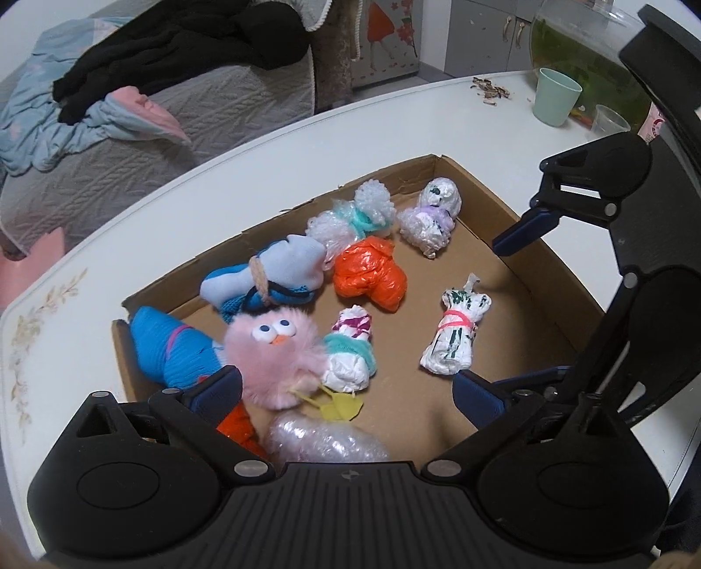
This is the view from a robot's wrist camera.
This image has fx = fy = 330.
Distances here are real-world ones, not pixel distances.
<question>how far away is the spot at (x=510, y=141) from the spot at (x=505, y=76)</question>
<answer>28.0 centimeters</answer>
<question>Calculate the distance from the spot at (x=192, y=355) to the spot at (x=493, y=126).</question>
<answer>46.1 centimeters</answer>
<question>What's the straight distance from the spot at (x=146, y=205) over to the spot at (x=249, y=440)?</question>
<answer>31.2 centimeters</answer>
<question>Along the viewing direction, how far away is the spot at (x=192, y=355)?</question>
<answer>19.4 centimeters</answer>
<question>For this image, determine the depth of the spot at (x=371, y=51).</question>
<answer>114.5 centimeters</answer>
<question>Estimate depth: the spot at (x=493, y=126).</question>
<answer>39.2 centimeters</answer>
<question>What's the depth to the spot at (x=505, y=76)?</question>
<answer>49.6 centimeters</answer>
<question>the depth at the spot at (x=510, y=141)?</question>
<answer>37.4 centimeters</answer>
